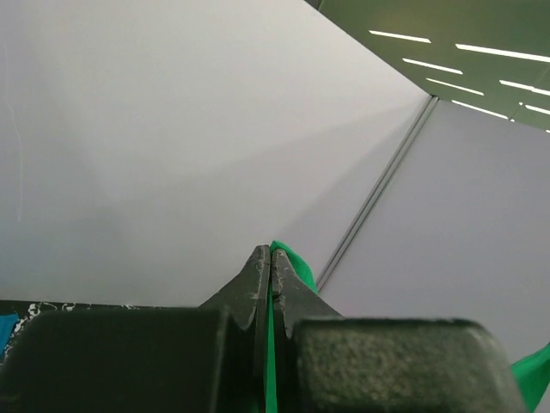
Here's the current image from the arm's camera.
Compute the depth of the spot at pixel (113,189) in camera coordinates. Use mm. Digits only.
785
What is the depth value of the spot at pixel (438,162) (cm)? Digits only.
102.2
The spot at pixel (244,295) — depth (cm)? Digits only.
9.7
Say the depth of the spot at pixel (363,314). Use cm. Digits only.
7.5
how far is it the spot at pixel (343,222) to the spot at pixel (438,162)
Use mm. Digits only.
367
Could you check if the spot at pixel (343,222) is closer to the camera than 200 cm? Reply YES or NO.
YES
